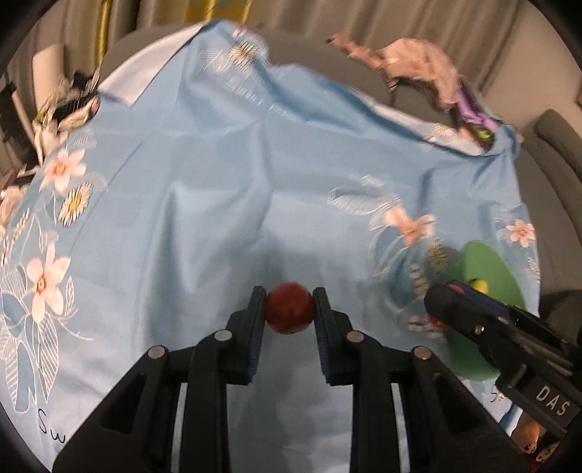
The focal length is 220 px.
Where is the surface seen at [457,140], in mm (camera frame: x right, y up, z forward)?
(462, 272, 451)

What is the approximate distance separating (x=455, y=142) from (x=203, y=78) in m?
0.635

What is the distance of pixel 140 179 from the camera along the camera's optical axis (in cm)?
23.7

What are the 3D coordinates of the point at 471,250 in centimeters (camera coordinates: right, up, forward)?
(25.8, -1.7, 24.3)

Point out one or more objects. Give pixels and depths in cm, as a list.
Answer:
- blue floral cloth (204,203): 21.4 cm
- round dark red fruit (288,312): 10.7 cm
- bowl (479,262): 25.7 cm

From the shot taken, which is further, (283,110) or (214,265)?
(283,110)

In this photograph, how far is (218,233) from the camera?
211mm

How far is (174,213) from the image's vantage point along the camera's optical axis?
20.1 centimetres

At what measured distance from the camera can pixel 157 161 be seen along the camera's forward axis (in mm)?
262

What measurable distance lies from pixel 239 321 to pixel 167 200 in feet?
0.555

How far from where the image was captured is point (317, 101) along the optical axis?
418 mm

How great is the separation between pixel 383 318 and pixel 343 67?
0.525 metres

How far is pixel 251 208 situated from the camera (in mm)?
227

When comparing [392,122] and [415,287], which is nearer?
[415,287]

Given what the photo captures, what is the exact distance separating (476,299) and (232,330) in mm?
142

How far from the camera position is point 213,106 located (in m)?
0.295

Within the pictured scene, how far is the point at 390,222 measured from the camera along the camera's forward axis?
0.274m

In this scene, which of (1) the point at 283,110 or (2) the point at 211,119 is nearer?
(2) the point at 211,119
